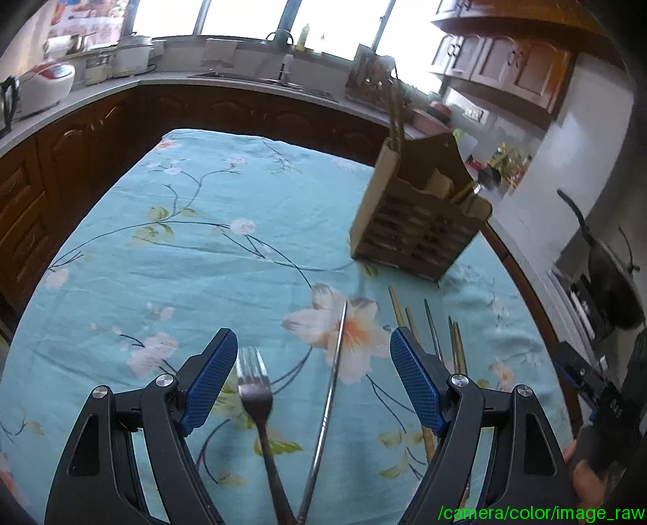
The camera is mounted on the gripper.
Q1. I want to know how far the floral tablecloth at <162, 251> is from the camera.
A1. Approx. 0.229m

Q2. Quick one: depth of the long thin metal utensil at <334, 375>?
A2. Approx. 0.196m

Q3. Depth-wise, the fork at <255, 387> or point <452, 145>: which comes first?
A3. The fork at <255, 387>

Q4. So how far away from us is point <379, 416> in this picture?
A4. Approx. 0.178m

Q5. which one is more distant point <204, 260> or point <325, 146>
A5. Point <325, 146>

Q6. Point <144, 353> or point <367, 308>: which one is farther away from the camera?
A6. Point <367, 308>

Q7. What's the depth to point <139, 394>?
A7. Approx. 0.062m

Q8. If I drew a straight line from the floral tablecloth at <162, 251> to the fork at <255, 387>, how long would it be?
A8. Approx. 0.168m

